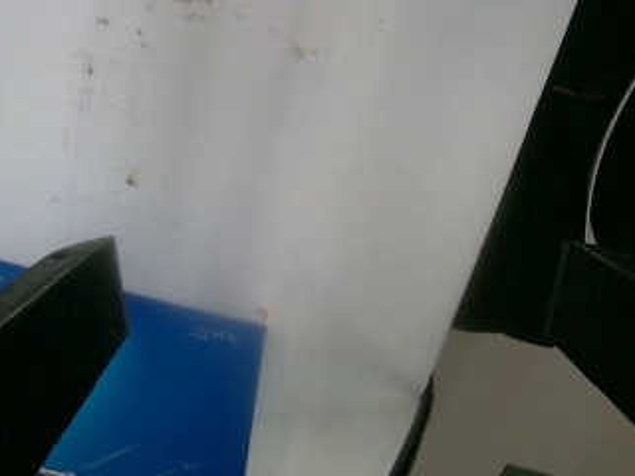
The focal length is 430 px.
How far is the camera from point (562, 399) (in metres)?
1.168

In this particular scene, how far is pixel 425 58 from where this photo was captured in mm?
283

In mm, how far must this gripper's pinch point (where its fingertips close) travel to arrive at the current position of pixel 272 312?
227

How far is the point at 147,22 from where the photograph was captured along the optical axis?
26.7cm

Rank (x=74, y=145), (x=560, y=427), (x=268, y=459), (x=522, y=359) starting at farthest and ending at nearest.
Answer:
1. (x=560, y=427)
2. (x=522, y=359)
3. (x=268, y=459)
4. (x=74, y=145)

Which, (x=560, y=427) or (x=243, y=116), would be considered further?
(x=560, y=427)

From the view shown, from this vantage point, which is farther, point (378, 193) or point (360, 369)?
point (360, 369)

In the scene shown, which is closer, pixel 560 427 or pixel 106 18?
pixel 106 18

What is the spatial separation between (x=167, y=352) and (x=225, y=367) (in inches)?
1.47

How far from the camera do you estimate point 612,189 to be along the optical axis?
40.0cm

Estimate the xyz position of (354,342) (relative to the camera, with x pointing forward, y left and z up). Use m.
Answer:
(0.344, -0.029, -0.082)

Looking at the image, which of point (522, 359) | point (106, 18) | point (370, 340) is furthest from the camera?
point (522, 359)

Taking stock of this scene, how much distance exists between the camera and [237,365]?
273 mm

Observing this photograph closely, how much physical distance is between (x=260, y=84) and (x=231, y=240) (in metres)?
0.111

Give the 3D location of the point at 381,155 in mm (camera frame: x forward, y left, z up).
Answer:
(300, -44, 57)

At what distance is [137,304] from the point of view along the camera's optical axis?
308 mm

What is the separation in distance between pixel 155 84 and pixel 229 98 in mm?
49

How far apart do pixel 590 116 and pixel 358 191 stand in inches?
9.08

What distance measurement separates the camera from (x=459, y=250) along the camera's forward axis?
1.064 feet

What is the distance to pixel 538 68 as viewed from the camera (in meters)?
0.289

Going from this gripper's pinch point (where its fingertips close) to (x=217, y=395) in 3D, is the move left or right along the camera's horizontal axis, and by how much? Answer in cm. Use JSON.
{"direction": "left", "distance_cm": 6.0}

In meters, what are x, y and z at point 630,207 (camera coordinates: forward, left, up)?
(0.394, -0.275, 0.027)

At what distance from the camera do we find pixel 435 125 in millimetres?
296

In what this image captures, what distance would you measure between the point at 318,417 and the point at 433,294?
0.143 m

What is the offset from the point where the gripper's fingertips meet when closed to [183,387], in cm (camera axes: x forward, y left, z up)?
(12.3, 7.8, -7.7)

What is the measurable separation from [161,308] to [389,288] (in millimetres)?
171

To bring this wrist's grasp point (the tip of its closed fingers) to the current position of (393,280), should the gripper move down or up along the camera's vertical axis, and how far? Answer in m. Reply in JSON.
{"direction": "down", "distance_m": 0.025}
